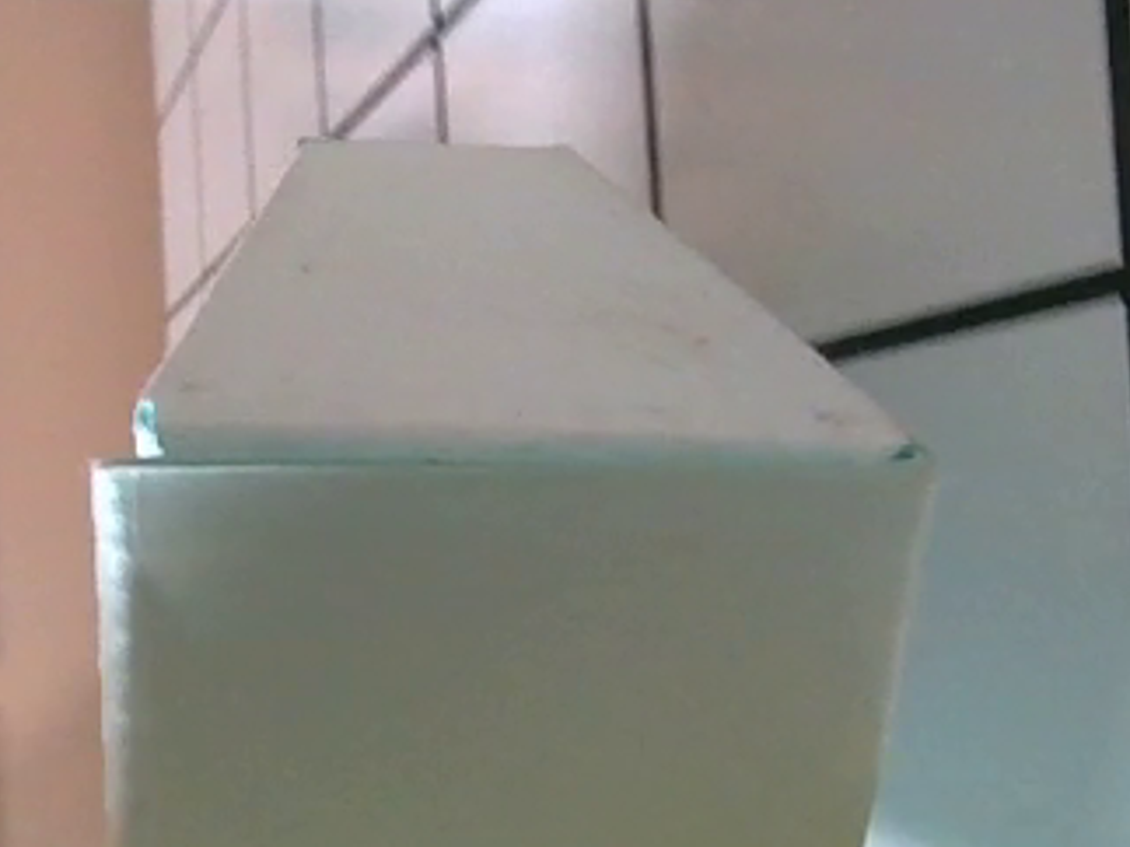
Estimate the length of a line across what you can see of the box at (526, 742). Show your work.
Real size ~ 4.0 cm
Edges: (106, 742), (883, 742)
Size in the image = 883 - 106 = 777 px
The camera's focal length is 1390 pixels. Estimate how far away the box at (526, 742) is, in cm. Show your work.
Depth = focal length * real size / size in the image = 1390 * 4.0 / 777 = 7.2 cm
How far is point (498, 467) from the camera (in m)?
0.065
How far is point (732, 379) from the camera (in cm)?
7.7
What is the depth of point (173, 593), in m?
0.066
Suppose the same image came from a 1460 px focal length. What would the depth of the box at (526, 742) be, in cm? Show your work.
Depth = focal length * real size / size in the image = 1460 * 4.0 / 777 = 7.5 cm
